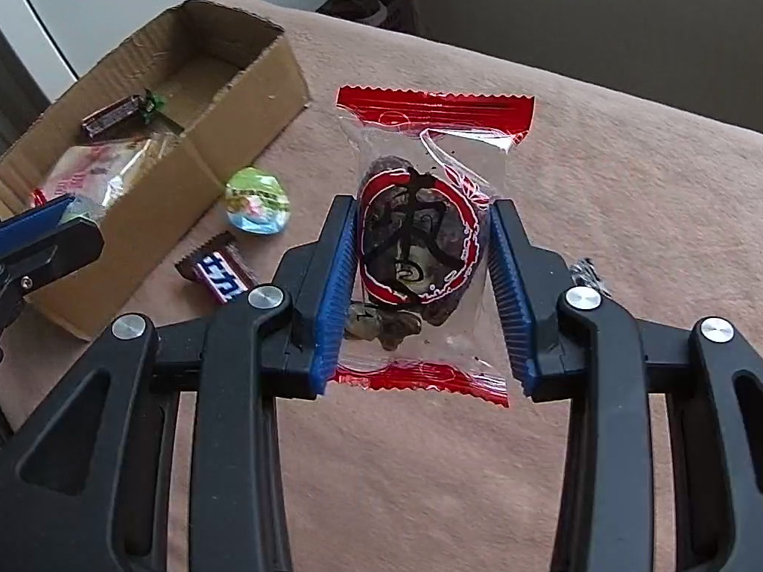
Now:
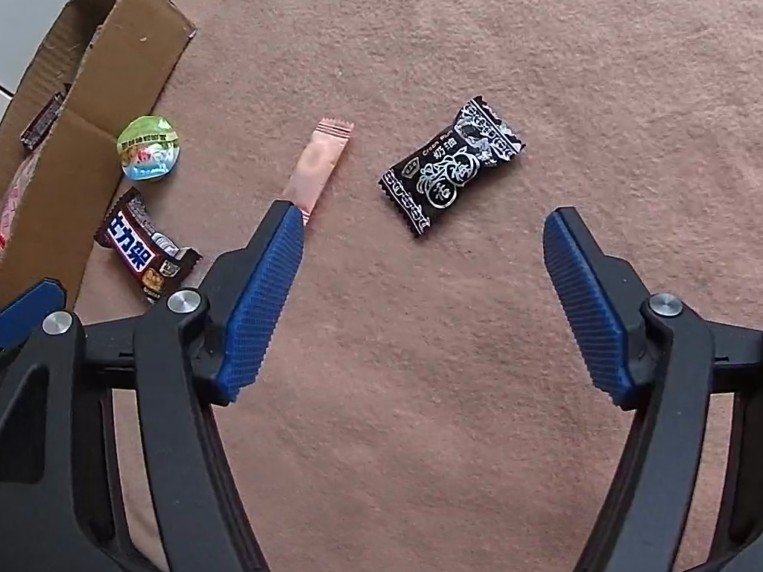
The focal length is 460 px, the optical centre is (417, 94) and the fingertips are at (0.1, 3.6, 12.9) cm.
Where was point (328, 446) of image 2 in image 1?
[419, 495]
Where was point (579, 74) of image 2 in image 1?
[655, 258]
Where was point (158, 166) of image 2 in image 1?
[267, 223]
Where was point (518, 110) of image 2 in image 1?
[612, 274]
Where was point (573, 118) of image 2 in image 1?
[647, 288]
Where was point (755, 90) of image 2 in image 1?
[762, 292]
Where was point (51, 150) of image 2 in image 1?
[156, 172]
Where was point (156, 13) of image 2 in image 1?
[287, 75]
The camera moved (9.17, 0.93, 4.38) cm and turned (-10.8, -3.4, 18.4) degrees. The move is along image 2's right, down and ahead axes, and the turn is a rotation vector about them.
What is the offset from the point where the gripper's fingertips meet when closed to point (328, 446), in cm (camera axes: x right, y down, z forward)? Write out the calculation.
Same point in image 1: (419, 495)
Lens distortion: too large to triangulate
Estimated depth ≈ 12.5 cm
Right of the camera ≈ -3.1 cm
Down from the camera ≈ 12.5 cm
From the fingertips = (right, down, depth) − fingertips = (-3.1, 12.5, 12.5) − (0.1, 3.6, 12.9) = (-3.2, 8.9, -0.4) cm
Between the fingers? no
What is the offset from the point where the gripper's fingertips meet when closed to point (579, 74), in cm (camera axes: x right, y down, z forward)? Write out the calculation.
Same point in image 1: (655, 258)
Lens distortion: too large to triangulate
Estimated depth ≈ 16.3 cm
Right of the camera ≈ 6.0 cm
Down from the camera ≈ -0.8 cm
From the fingertips = (right, down, depth) − fingertips = (6.0, -0.8, 16.3) − (0.1, 3.6, 12.9) = (5.9, -4.4, 3.4) cm
Between the fingers? no
